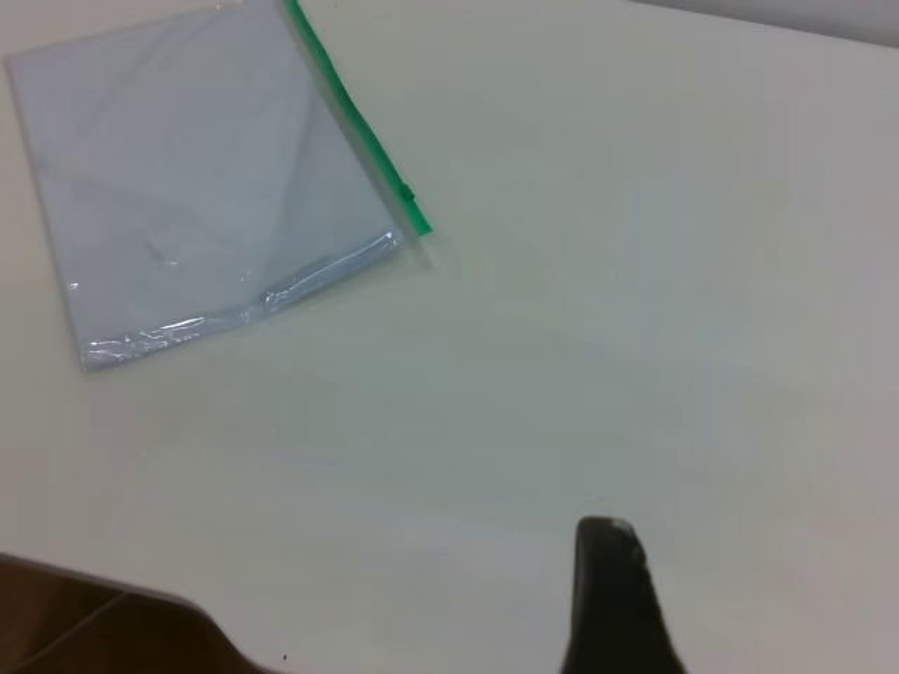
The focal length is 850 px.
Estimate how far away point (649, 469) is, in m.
0.508
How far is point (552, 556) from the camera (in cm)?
48.1
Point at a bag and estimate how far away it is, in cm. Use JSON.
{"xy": [197, 183], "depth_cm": 61.2}
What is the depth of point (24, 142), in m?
0.630
